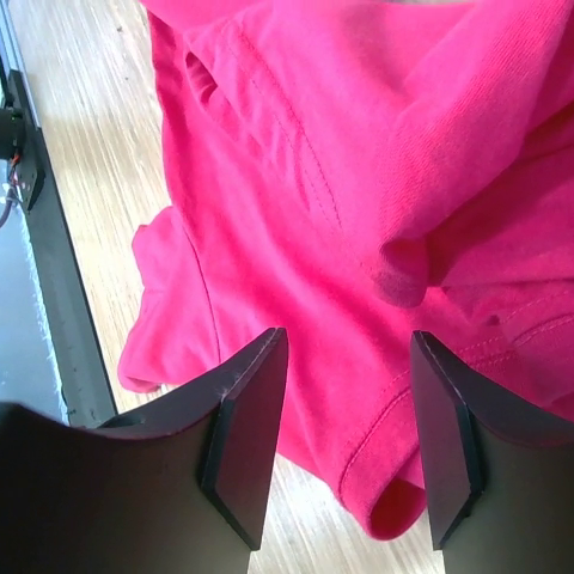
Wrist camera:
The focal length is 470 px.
Relative to my fingers, the red cloth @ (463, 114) is on my right.
